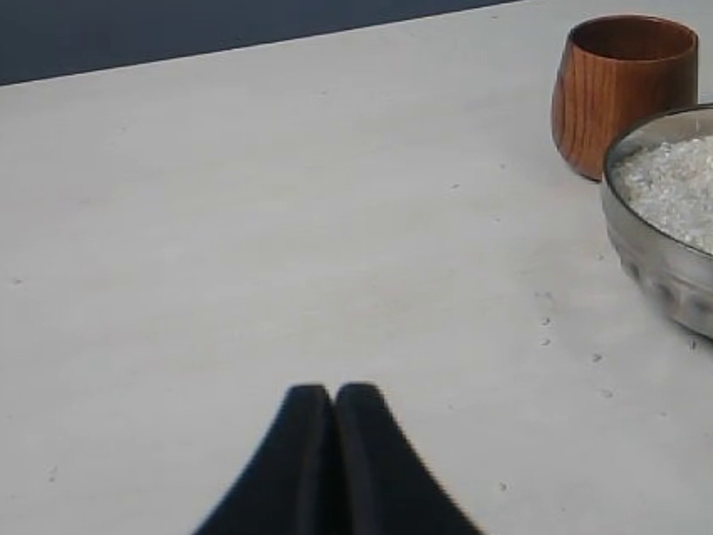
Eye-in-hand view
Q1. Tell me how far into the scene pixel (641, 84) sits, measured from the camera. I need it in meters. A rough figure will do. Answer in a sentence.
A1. The depth of pixel (641, 84) is 0.43 m.

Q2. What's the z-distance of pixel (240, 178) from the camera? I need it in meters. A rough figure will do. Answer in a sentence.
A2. Pixel (240, 178) lies at roughly 0.51 m from the camera.

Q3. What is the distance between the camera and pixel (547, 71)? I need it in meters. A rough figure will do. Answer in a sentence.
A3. From where the picture was taken, pixel (547, 71) is about 0.61 m away.

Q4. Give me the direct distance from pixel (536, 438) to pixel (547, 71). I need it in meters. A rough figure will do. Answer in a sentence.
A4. The distance from pixel (536, 438) to pixel (547, 71) is 0.35 m.

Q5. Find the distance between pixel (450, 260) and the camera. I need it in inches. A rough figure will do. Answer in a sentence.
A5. Seen from the camera, pixel (450, 260) lies at a depth of 17 in.

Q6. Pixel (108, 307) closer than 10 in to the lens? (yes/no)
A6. No

